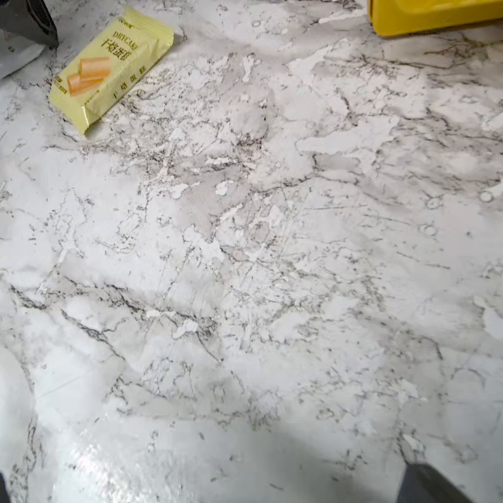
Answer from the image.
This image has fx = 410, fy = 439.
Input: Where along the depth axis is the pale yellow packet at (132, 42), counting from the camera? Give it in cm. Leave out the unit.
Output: 27.7
